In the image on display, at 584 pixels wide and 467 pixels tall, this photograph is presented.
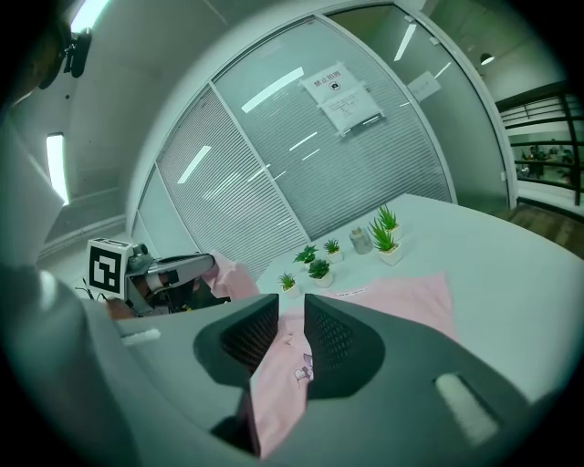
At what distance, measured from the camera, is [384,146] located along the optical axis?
2.247 feet

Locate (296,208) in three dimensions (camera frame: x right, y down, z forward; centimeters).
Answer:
(2.7, -14.0, 94.8)

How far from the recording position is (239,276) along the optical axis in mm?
229

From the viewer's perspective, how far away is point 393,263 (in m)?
0.315

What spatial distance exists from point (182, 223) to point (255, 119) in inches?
49.36

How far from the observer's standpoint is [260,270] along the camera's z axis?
1181mm

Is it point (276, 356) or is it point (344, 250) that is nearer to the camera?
point (276, 356)

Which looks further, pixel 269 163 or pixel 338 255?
pixel 269 163

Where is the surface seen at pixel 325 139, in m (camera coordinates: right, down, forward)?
(0.207, -0.560, 0.763)

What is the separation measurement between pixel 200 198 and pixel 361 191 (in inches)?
52.04

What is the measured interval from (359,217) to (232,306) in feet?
2.789

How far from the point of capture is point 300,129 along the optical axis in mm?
775

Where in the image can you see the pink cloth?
[278, 375]

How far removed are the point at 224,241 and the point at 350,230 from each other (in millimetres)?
1052

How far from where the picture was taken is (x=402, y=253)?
330mm

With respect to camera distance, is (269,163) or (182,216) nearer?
(269,163)

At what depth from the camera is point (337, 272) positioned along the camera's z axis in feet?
1.492

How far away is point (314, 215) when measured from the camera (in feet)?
3.047
